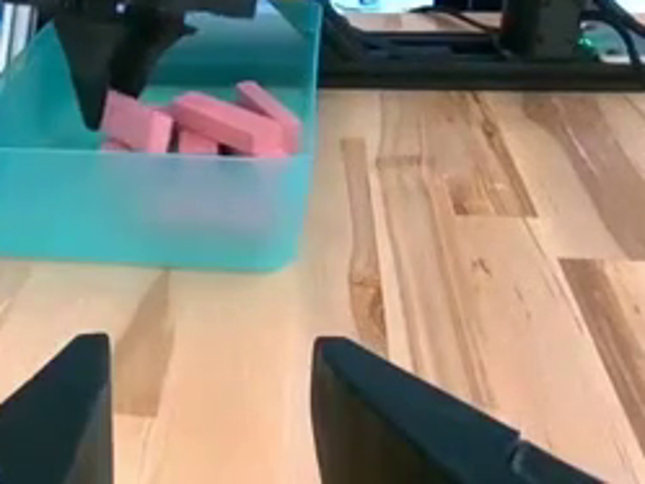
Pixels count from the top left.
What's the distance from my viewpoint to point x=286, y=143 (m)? 0.508m.
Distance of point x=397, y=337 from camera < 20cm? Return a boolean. False
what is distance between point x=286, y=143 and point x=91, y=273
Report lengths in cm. 15.1cm.
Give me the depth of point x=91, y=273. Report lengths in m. 0.416m.
